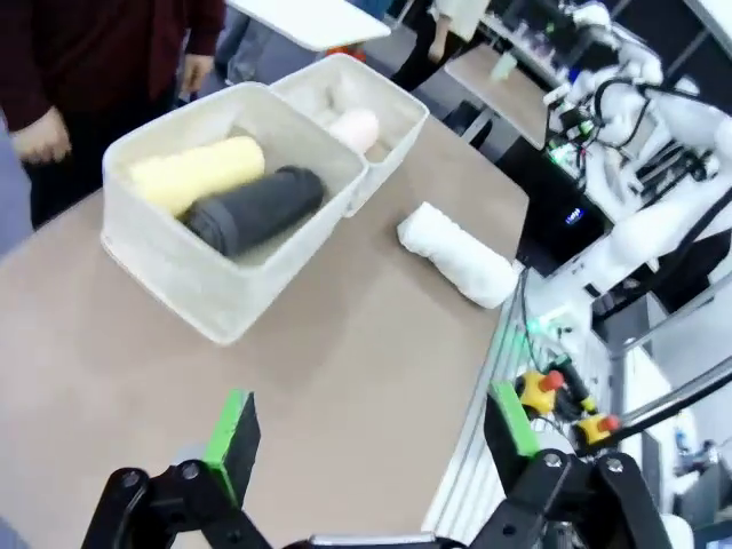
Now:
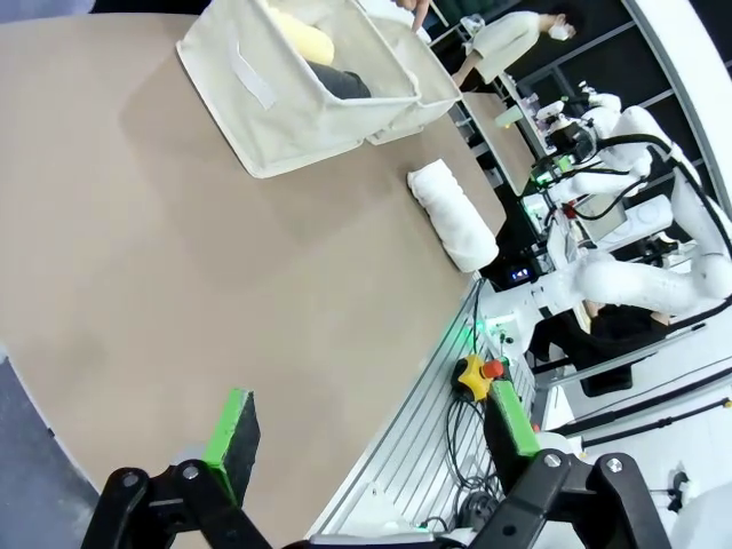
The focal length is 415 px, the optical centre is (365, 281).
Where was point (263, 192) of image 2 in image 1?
[238, 358]
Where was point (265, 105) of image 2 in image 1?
[197, 289]
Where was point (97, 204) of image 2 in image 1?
[94, 456]
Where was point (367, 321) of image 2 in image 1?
[385, 433]
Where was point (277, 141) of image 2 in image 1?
[225, 315]
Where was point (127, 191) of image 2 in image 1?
[113, 431]
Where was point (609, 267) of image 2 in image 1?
[646, 231]
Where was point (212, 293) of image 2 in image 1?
hidden
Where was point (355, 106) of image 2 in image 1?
[280, 256]
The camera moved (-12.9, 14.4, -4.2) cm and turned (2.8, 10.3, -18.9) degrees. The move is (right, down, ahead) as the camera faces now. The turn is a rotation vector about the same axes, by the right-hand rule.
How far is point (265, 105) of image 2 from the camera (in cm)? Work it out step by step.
Same point in image 1: (197, 289)
Lens distortion: too large to triangulate
Depth ~ 40.4 cm
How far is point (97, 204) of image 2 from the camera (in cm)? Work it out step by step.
Same point in image 1: (94, 456)
Lens distortion: too large to triangulate
Depth ~ 29.4 cm
